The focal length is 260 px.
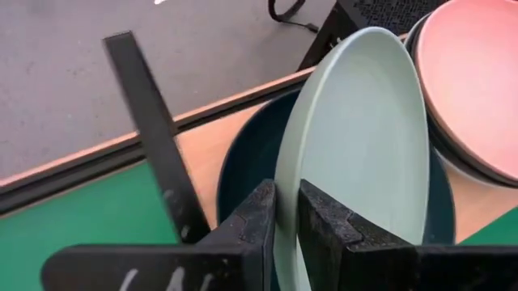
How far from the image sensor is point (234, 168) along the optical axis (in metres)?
0.210

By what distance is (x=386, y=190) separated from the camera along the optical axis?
0.199 metres

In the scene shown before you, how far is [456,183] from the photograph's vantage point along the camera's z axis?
0.254 m

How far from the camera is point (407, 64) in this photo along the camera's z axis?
175 mm

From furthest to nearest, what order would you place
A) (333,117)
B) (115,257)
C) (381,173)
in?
1. (381,173)
2. (333,117)
3. (115,257)

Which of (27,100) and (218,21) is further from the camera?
(218,21)

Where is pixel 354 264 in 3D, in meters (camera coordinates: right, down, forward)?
(0.018, 0.023, 0.052)

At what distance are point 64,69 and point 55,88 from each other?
91mm

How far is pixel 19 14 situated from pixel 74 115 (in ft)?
1.684

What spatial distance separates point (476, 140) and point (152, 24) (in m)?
1.320

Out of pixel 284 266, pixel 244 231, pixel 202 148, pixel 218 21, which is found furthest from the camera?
pixel 218 21

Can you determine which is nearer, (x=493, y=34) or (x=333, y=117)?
(x=333, y=117)

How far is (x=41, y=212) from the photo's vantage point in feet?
0.769

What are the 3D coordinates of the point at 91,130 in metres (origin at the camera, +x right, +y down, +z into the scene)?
(-0.681, -0.071, 1.046)

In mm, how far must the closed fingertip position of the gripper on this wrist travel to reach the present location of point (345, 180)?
70

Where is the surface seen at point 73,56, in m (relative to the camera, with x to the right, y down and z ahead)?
(-0.794, -0.386, 1.095)

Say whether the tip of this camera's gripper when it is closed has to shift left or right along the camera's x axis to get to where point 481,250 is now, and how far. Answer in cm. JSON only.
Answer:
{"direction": "right", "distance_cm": 1.9}

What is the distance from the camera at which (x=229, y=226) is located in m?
0.067

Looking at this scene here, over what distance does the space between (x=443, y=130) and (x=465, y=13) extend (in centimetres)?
10.7

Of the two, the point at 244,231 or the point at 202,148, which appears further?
the point at 202,148

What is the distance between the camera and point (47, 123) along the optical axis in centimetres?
102.1

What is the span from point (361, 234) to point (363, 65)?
0.123 meters

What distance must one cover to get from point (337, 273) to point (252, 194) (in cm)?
3.7

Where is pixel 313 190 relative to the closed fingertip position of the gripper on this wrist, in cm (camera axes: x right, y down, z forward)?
(0.8, -0.4, -1.8)

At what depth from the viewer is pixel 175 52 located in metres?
1.188

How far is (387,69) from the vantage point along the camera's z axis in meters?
0.172

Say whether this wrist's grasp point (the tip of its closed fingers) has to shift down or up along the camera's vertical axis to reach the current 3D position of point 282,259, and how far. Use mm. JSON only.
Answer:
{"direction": "down", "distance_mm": 22}
